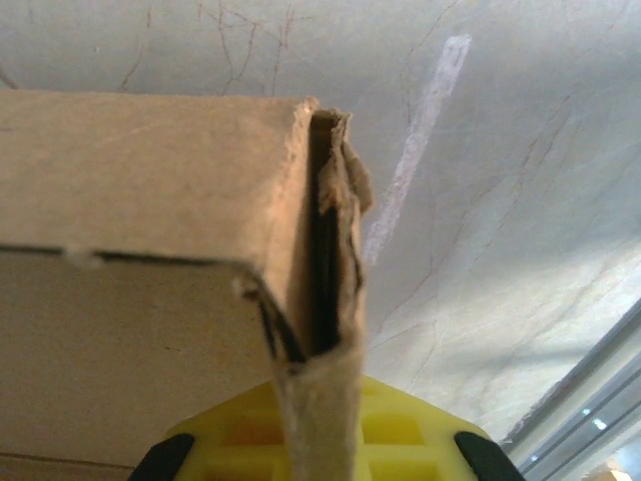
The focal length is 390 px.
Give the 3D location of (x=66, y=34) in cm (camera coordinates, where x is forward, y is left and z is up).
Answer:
(8.7, 5.6, 4.7)

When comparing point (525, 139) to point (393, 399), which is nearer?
point (393, 399)

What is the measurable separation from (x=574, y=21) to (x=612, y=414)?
0.246m

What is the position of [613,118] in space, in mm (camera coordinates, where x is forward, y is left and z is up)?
(120, -92, 38)

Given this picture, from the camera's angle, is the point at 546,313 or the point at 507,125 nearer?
the point at 507,125

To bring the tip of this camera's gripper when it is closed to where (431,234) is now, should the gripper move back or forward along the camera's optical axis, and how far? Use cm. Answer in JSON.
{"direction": "forward", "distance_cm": 4.6}

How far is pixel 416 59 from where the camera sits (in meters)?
0.101

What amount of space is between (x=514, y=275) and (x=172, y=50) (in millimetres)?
144

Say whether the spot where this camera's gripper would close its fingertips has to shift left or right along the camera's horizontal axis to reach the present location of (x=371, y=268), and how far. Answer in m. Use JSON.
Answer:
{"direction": "right", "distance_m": 0.019}

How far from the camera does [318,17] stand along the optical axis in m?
0.093

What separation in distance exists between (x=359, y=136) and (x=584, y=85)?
0.219 feet

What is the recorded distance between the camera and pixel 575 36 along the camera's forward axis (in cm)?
10.4

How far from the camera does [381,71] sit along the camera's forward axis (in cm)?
10.2

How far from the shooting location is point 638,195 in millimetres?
141

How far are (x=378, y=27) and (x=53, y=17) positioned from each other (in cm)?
7.3

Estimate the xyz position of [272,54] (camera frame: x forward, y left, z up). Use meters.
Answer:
(0.096, 0.011, 0.046)

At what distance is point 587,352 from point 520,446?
99 mm

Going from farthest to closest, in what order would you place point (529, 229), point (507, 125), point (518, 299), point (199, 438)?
point (518, 299) → point (529, 229) → point (507, 125) → point (199, 438)

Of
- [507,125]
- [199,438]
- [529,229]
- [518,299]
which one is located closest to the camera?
[199,438]

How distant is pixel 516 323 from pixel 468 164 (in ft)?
0.305

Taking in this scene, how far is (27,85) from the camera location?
92 millimetres

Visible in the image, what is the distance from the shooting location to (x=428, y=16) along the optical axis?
3.76 inches

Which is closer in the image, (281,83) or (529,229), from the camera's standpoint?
(281,83)

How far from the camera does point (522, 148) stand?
12.2 centimetres

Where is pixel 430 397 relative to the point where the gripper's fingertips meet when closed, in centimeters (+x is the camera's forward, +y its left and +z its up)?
(11.5, -5.9, -4.7)

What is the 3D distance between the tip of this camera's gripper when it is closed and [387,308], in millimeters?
72

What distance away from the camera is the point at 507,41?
0.102 metres
